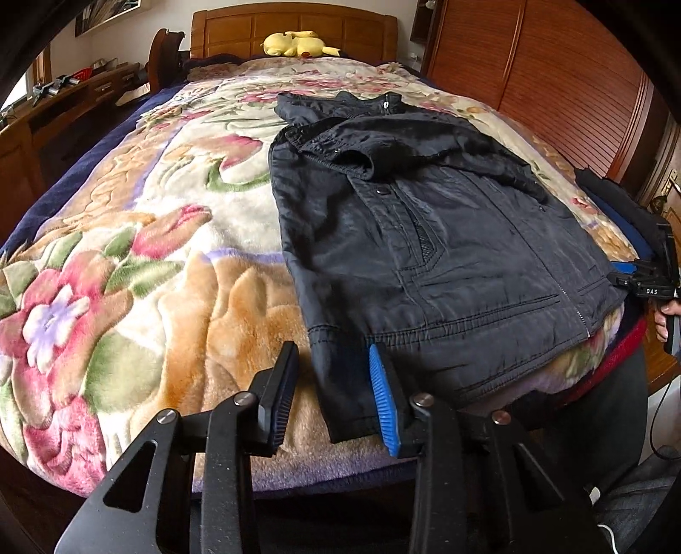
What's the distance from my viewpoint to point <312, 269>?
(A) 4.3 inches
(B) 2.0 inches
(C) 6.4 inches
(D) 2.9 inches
(C)

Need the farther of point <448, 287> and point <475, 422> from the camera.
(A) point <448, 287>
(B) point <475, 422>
(A)

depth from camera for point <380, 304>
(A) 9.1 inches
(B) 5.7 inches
(B)

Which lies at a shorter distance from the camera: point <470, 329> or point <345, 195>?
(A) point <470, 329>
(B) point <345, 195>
(A)

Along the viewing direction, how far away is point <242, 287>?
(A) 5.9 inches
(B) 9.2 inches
(A)

